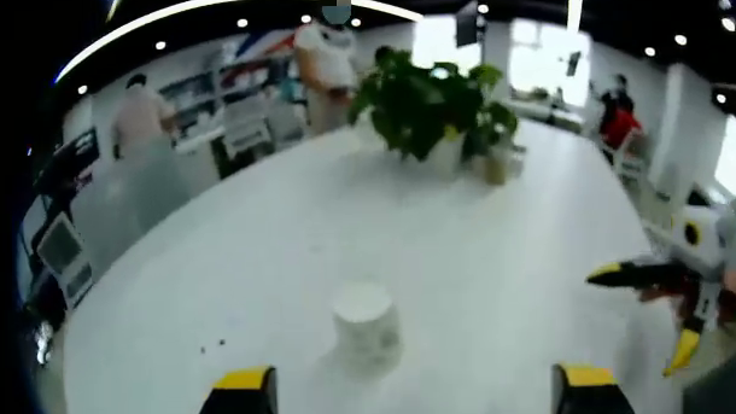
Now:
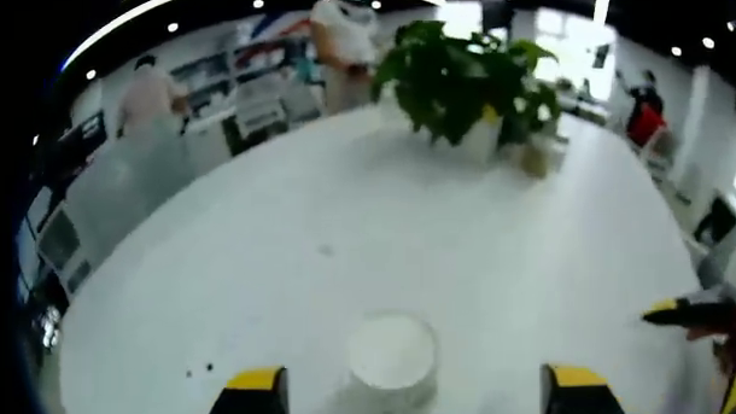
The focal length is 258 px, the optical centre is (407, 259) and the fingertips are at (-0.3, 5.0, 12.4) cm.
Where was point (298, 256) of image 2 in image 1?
[292, 259]
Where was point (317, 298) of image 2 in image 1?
[308, 291]
